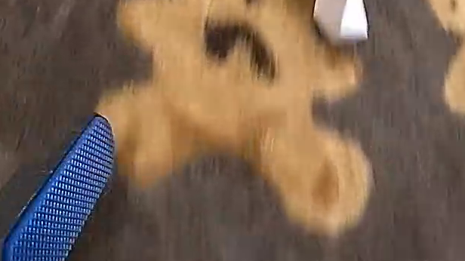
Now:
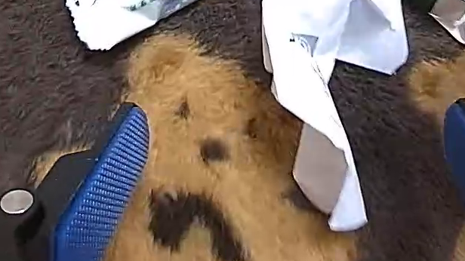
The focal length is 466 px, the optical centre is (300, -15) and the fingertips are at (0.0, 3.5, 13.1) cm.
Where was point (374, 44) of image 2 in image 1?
out of view
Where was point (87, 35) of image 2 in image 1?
out of view
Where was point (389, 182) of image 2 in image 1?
[390, 28]
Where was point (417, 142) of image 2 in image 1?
[411, 5]
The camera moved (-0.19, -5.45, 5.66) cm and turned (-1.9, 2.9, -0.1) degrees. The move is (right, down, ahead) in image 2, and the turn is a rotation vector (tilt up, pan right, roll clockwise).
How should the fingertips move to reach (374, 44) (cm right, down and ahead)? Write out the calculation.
Match in image 1: out of view, so can't triangulate
Depth: about 17.0 cm
Right of the camera = (x - centre x) * depth / focal length = (374 - 300) * 17.0 / 466 = 2.7 cm
Down from the camera = (y - centre y) * depth / focal length = (44 - (-15)) * 17.0 / 466 = 2.2 cm
Offset = (right, down, depth) - fingertips = (2.7, 2.2, 17.0) - (0.0, 3.5, 13.1) = (2.7, -1.3, 3.9) cm
Would closing now pinch that exact spot? no
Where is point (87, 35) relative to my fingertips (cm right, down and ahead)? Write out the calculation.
Match in image 1: out of view, so can't triangulate
Depth: about 14.3 cm
Right of the camera: about -7.1 cm
Down from the camera: about 1.7 cm
Offset = (right, down, depth) - fingertips = (-7.1, 1.7, 14.3) - (0.0, 3.5, 13.1) = (-7.1, -1.8, 1.2) cm
Would closing now pinch that exact spot? no
